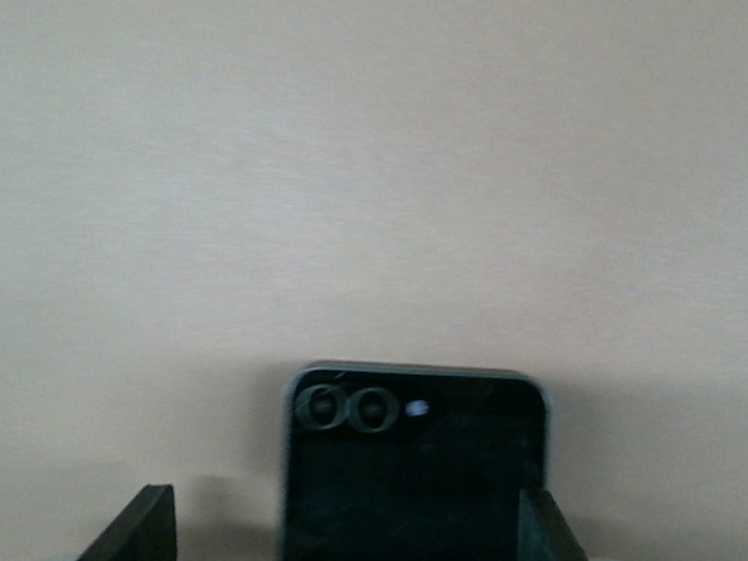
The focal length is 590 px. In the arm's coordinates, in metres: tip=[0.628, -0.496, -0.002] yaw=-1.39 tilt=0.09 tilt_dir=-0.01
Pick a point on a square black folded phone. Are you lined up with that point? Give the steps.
Square black folded phone: at (411, 500)
Spot straight below the gripper: (348, 500)
Gap right in the picture ≈ 0.017 m
Gap up in the picture ≈ 0.005 m
Picture right, in the arm's axes = (cos(yaw), sin(yaw)) = (cos(-1.39), sin(-1.39)) = (0.180, -0.984)
Picture up, in the arm's axes = (-sin(yaw), cos(yaw)) = (0.984, 0.180)
Move = gap right * picture right + gap up * picture up = 0.017 * (0.180, -0.984) + 0.005 * (0.984, 0.180) = (0.008, -0.016) m
New position = tip + move = (0.628, -0.496) + (0.008, -0.016) = (0.636, -0.512) m
Length of the move = sqrt(0.008^2 + (-0.016)^2) = 0.018 m
Lined up (within 0.02 m)? 0.018 < 0.02, so yes
